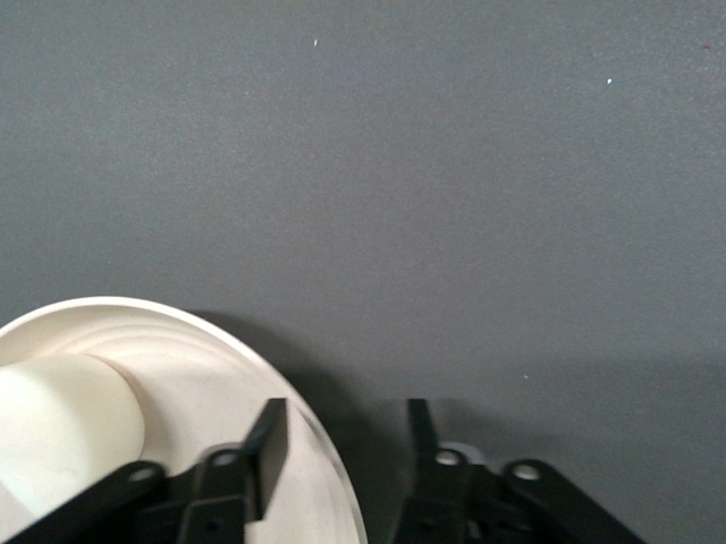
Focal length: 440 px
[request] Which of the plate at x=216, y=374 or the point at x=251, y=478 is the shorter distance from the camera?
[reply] the point at x=251, y=478
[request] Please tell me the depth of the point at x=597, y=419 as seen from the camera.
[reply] about 16.2 centimetres
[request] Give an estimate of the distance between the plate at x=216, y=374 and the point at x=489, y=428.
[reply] about 11.1 centimetres
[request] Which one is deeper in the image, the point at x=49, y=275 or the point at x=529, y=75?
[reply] the point at x=49, y=275
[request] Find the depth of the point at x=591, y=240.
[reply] about 15.9 centimetres
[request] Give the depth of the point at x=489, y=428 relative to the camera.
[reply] about 16.9 centimetres
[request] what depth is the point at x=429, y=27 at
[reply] about 16.4 centimetres
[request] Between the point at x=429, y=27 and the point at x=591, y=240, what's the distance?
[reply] about 10.0 centimetres
